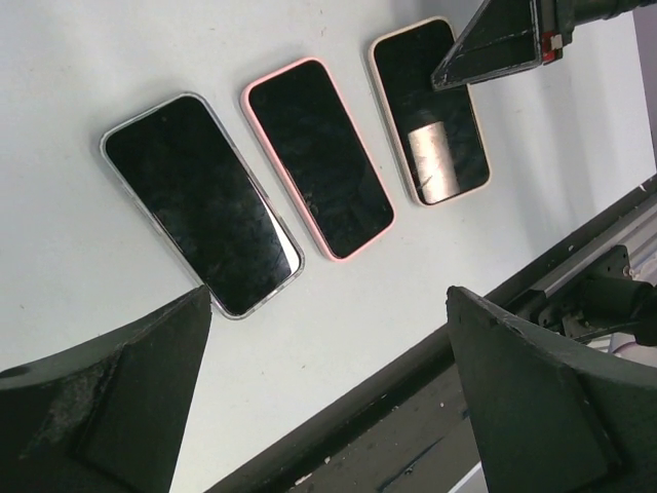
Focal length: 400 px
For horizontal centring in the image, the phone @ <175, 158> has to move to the right.
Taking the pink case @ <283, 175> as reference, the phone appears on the left side in the photo.
